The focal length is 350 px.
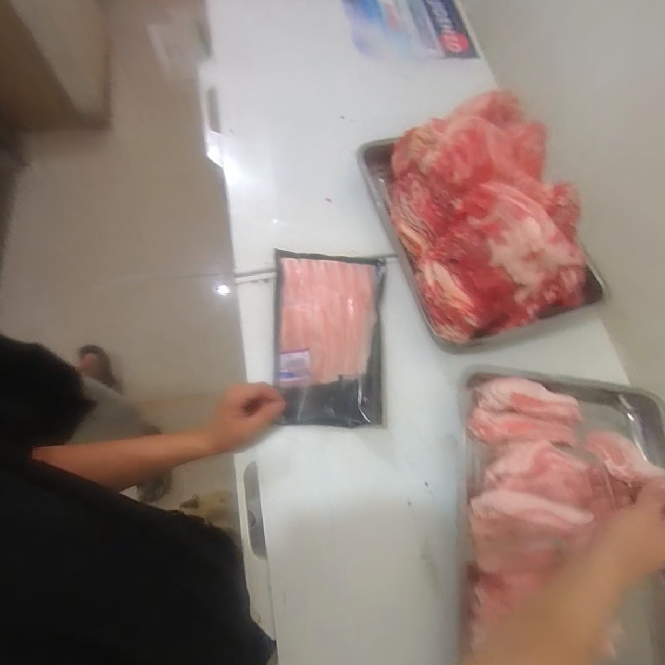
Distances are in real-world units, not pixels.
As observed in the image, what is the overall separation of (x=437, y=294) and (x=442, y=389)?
15.5 centimetres

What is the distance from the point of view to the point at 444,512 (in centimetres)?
50.0

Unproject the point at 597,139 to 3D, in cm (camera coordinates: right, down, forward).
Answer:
(62.3, -45.4, 83.3)

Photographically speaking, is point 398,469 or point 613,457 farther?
point 398,469

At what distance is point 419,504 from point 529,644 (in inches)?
7.94

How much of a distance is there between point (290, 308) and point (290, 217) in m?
0.219

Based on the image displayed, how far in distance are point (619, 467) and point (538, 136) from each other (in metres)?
0.512

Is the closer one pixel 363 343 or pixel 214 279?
pixel 363 343

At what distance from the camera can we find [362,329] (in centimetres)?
57.8

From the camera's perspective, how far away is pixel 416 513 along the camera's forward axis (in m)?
0.506

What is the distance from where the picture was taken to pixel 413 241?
0.638 meters

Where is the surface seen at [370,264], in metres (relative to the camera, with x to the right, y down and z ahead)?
(0.069, -0.120, 0.623)

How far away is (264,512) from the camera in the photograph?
0.511m

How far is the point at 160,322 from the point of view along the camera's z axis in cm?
189.1

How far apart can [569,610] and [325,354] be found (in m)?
0.402

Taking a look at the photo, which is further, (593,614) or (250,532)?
(250,532)

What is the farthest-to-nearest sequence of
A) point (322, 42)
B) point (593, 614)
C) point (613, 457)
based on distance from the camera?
1. point (322, 42)
2. point (613, 457)
3. point (593, 614)

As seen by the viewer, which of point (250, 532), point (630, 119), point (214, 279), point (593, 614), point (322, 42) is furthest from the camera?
point (214, 279)

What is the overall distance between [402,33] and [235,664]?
49.13 inches

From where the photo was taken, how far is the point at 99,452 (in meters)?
0.452

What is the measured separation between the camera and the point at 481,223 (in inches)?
19.60

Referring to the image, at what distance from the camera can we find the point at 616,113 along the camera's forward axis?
0.798m

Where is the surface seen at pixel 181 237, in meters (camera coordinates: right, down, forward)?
(-0.910, -0.571, 2.088)
